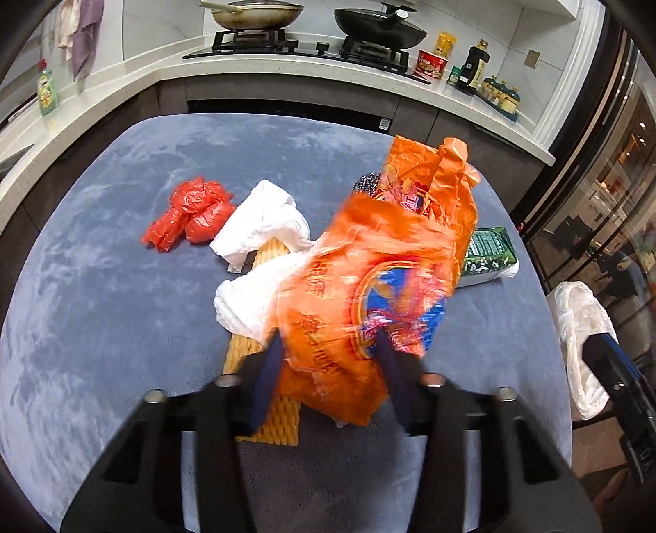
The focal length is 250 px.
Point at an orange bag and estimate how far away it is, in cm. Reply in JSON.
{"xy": [399, 258], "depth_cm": 11.4}
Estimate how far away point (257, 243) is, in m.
0.16
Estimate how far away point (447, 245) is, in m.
0.12
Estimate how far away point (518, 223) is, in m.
0.83
